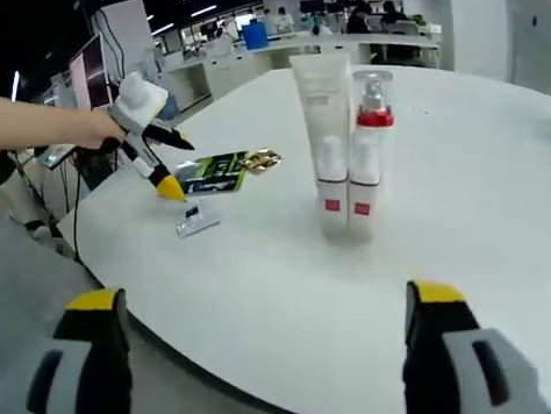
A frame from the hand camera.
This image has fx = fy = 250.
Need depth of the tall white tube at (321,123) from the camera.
Approximately 0.238 meters.
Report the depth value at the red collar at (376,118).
Around 0.205 meters.
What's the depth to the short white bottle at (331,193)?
Around 0.231 meters.
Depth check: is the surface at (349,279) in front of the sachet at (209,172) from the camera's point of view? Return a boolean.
true
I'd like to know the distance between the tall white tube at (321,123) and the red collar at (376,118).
My estimate is 0.058 meters.
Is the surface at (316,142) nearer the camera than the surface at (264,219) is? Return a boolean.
true
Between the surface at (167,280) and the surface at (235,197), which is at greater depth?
the surface at (235,197)
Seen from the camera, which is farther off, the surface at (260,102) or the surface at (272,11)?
It would be the surface at (272,11).
